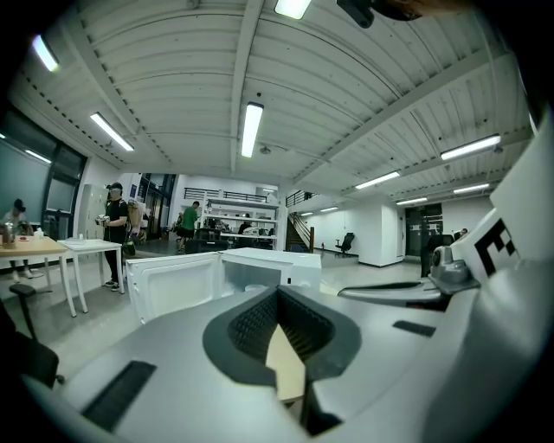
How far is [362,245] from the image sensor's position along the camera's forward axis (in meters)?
4.754

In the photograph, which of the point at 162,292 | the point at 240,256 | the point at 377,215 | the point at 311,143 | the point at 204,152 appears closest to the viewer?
the point at 162,292

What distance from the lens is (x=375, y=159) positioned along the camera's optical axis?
98.12 inches

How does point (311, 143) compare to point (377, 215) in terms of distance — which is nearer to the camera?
point (311, 143)

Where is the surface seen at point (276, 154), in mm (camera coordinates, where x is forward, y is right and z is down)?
(2830, 12, -1546)

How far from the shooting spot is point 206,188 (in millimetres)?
5038

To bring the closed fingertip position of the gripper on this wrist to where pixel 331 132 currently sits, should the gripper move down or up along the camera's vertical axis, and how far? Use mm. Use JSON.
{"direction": "up", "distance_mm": 1648}

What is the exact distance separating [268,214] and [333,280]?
9.293 feet

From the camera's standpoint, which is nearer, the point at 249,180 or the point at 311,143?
the point at 311,143

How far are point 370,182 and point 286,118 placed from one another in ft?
8.260

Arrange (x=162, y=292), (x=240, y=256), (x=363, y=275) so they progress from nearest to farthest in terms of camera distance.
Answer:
(x=162, y=292) → (x=240, y=256) → (x=363, y=275)

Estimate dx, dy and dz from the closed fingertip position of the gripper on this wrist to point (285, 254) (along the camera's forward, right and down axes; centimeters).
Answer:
(52.5, 3.8, 11.5)

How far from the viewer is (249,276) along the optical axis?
76.5 centimetres

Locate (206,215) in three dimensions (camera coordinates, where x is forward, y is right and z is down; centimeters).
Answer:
(280.3, -160.2, -14.0)

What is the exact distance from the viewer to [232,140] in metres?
2.095

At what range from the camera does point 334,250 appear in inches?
220.75

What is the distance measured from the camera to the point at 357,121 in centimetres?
159.9

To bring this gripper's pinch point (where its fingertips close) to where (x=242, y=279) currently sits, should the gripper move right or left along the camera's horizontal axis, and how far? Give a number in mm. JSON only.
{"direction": "left", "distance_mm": 206}

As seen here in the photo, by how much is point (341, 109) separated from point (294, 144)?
117.1cm

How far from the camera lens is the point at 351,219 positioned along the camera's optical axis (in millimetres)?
5219

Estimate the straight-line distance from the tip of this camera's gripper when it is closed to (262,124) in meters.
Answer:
2.514

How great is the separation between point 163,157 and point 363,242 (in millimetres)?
7319

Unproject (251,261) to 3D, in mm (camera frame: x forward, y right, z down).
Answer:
(508, -99, 164)

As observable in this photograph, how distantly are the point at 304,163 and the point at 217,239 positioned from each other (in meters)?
2.797

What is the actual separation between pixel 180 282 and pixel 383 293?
530 millimetres

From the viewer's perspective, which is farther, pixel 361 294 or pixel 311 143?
pixel 311 143

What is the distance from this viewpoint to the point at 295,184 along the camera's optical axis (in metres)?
4.028
